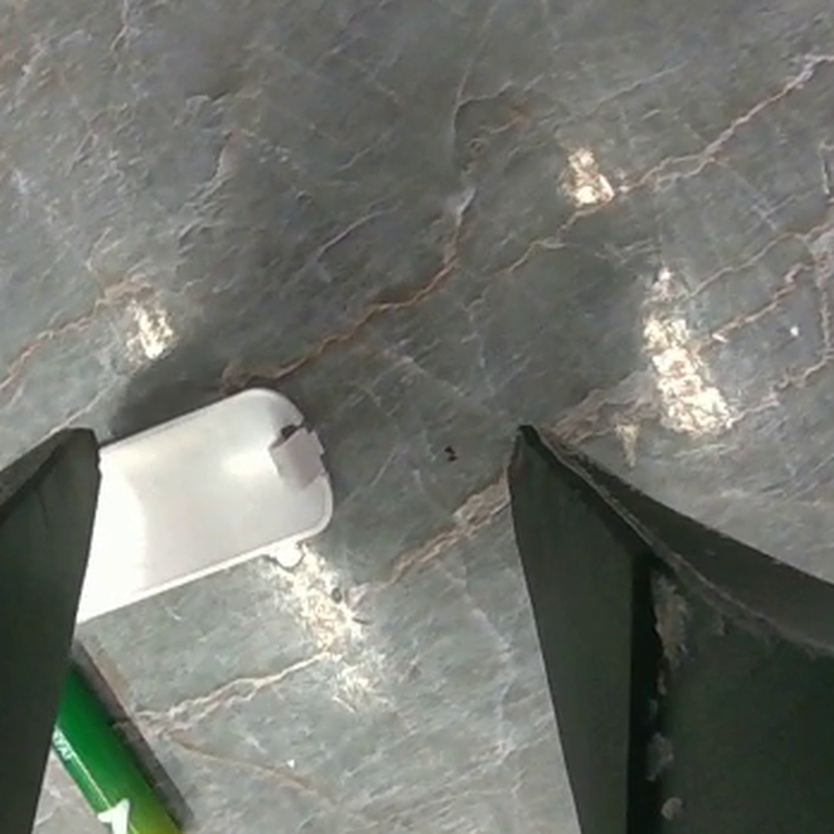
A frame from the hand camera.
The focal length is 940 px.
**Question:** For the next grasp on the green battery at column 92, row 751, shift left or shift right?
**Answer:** It's left for the green battery at column 92, row 751.

